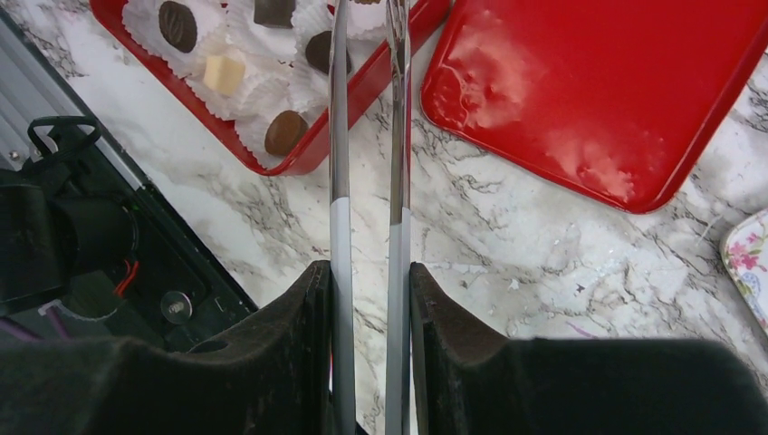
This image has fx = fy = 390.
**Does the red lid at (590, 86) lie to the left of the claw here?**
no

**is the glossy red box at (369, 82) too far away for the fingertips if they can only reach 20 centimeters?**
no

